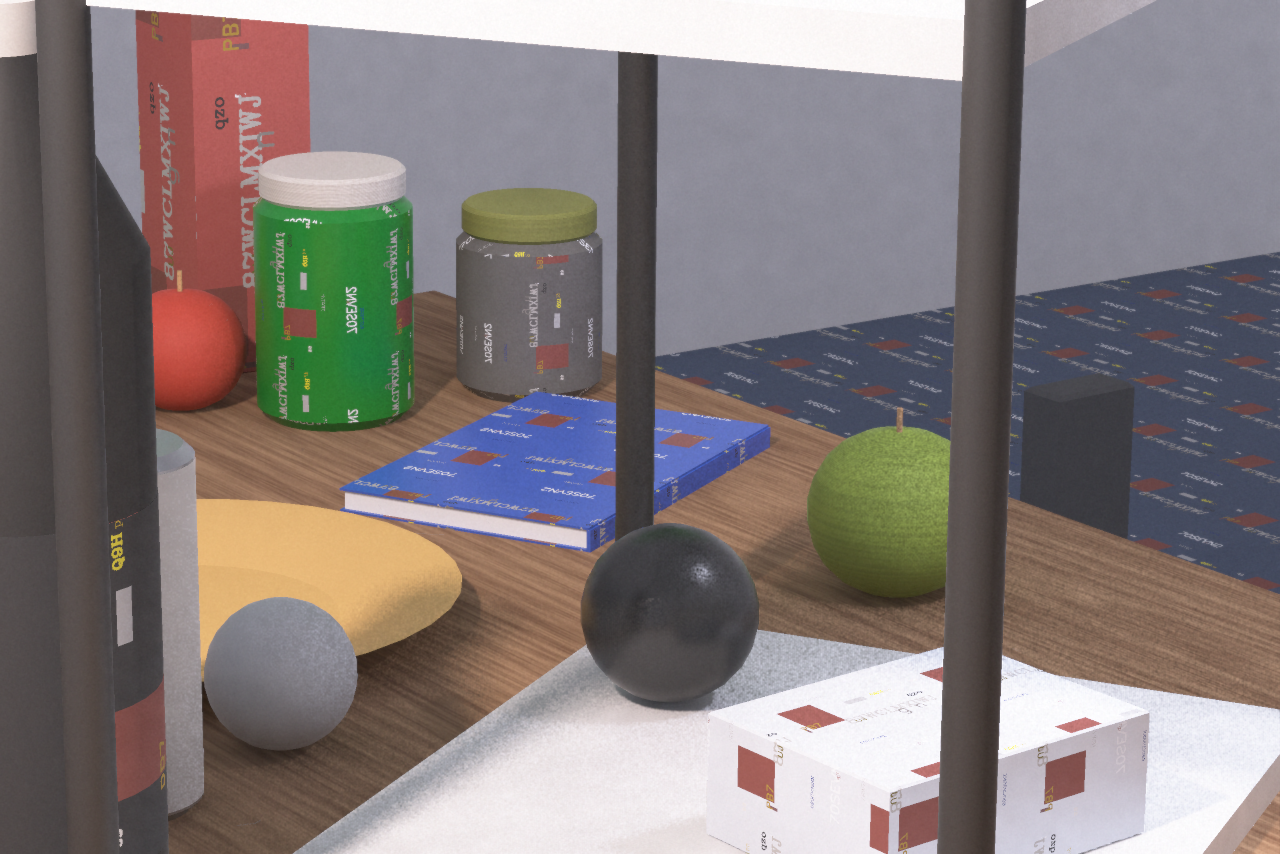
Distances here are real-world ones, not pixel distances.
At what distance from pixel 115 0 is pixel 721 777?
35.7 cm

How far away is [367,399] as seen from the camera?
5.728 ft

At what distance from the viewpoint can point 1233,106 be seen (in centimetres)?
569.2

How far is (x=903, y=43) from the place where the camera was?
917 millimetres

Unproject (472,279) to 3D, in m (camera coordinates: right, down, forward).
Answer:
(-0.083, -0.073, 1.793)

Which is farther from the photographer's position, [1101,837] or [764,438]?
[764,438]

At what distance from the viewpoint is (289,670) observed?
4.297ft

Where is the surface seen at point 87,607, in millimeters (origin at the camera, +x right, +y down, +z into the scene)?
(-162, 53, 1059)

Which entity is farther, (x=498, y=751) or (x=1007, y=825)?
(x=498, y=751)

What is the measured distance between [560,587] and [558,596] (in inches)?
0.47

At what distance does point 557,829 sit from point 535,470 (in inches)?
17.37

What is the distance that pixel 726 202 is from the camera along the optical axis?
5.168 meters

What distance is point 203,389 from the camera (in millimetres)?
1764

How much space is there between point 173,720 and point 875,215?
412.3cm

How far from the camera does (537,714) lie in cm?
133.5

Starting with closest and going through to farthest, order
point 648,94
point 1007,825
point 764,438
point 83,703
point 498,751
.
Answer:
point 83,703
point 1007,825
point 498,751
point 648,94
point 764,438

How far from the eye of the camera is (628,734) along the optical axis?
4.317ft
